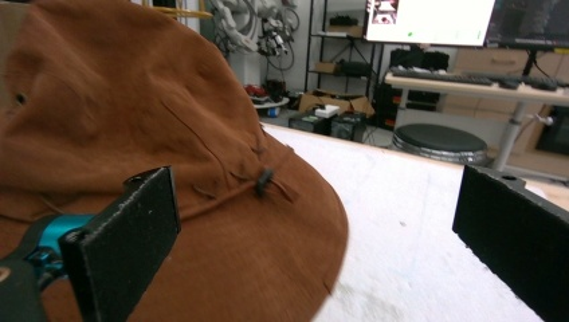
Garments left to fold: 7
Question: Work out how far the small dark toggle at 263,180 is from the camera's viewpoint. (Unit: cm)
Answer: 20.7 cm

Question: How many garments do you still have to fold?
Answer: 7 garments

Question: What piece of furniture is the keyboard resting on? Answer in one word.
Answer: Desk

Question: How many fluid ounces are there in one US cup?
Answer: There are 8 US fluid ounces in one US cup.

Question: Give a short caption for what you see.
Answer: Brown fabric on a white surface

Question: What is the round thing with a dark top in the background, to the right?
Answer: A stool

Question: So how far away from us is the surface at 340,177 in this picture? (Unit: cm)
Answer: 36.2 cm

